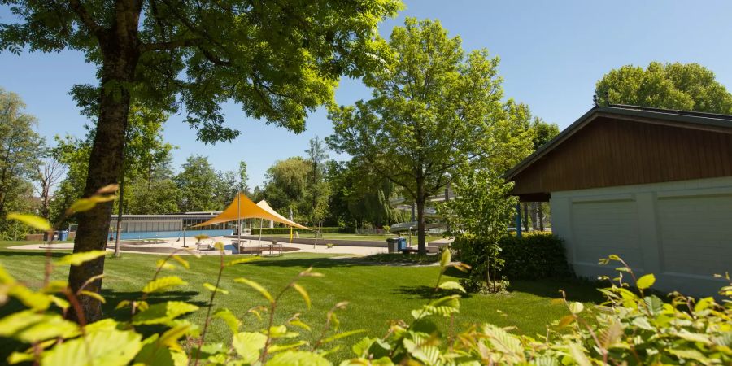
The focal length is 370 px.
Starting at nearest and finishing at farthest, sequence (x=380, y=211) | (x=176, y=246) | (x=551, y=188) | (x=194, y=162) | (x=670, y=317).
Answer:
1. (x=670, y=317)
2. (x=551, y=188)
3. (x=176, y=246)
4. (x=380, y=211)
5. (x=194, y=162)

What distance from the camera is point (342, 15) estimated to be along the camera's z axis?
22.4 feet

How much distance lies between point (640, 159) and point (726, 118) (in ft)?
6.33

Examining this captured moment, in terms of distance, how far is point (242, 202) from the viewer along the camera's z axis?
21750 millimetres

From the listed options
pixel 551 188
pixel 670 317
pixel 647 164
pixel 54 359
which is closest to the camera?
pixel 54 359

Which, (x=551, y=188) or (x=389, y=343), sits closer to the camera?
(x=389, y=343)

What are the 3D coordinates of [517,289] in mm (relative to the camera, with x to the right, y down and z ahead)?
(4211, 2969, 10297)

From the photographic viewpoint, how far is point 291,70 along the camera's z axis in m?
7.23

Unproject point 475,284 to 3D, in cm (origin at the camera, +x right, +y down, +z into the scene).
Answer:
(307, 284, 1041)

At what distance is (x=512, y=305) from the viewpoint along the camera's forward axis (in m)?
8.38

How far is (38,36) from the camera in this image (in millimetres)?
6609

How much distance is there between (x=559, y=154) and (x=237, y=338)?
42.6 feet

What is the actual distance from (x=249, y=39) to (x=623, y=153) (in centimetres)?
1002

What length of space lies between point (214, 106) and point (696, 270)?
12.2m

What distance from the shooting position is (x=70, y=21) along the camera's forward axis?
7.09m

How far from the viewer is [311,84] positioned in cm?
952

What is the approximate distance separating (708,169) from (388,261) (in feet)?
42.7

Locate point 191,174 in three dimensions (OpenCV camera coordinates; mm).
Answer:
(-35571, -1741, 75625)

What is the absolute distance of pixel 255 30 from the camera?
755 centimetres

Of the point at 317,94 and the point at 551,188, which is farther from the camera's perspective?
the point at 551,188

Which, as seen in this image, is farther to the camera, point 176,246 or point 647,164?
point 176,246

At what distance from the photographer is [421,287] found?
10938 mm

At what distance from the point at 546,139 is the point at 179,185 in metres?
67.9
